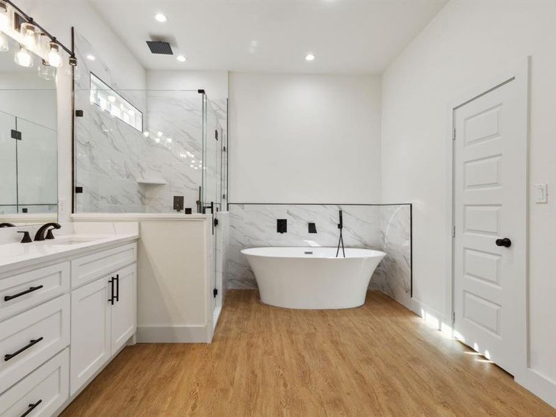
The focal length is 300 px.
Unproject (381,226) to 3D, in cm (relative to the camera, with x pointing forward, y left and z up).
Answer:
(412, -139, -25)

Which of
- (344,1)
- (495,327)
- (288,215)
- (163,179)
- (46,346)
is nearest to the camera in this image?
(46,346)

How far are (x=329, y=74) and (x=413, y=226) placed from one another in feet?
7.57

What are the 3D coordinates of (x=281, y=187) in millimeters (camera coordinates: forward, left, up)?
(4108, -46, 289)

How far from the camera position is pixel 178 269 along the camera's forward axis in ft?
7.64

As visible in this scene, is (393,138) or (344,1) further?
(393,138)

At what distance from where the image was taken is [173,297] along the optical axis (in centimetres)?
233

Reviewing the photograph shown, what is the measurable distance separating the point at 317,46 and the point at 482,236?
2554 millimetres

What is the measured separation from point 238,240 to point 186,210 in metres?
1.59

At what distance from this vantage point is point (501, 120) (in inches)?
82.9

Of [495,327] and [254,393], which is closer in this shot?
[254,393]

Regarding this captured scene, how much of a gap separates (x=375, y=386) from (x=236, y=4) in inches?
125

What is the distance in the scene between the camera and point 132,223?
230 centimetres

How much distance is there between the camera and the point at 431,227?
2.96 metres

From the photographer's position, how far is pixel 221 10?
2.77 metres

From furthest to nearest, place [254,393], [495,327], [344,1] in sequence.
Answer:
1. [344,1]
2. [495,327]
3. [254,393]

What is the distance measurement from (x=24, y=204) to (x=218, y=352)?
1634mm

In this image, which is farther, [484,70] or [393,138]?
[393,138]

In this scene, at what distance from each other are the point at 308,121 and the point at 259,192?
1175 millimetres

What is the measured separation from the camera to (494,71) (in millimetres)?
2202

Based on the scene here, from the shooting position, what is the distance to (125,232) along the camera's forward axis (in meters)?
2.28

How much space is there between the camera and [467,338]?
244 cm

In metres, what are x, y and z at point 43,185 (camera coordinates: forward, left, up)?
(2.01, 1.62, 0.16)
